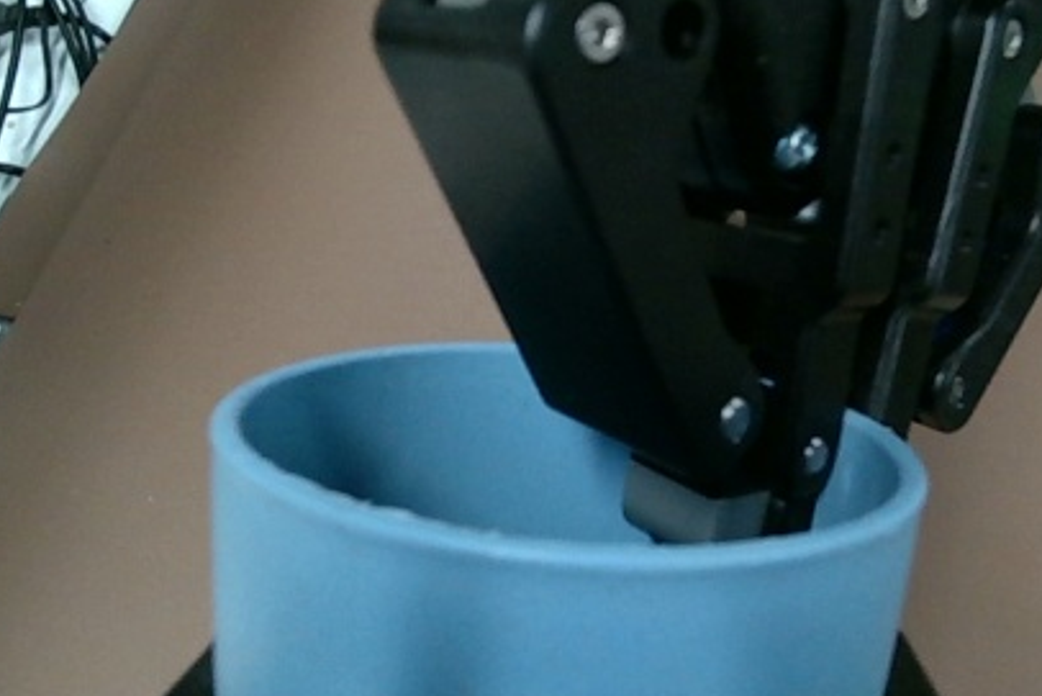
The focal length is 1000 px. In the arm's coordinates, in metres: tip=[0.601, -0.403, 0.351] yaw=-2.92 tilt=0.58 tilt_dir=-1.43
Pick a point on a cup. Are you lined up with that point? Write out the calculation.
Cup: at (550, 676)
Going straight down, the gripper lands at: (569, 649)
Gap right in the picture ≈ -0.001 m
Gap up in the picture ≈ -0.012 m
Picture right, in the arm's axes = (cos(yaw), sin(yaw)) = (cos(-2.92), sin(-2.92)) = (-0.976, -0.220)
Picture up, in the arm's axes = (-sin(yaw), cos(yaw)) = (0.220, -0.976)
Move = gap right × picture right + gap up × picture up = -0.001 × (-0.976, -0.220) + (-0.012) × (0.220, -0.976) = (-0.002, 0.012) m
Target = tip + move = (0.601, -0.403) + (-0.002, 0.012) = (0.599, -0.391) m
Distance to move = √((-0.002)² + 0.012²) = 0.012 m
Lined up (within 0.02 m)? 0.012 < 0.02, so yes
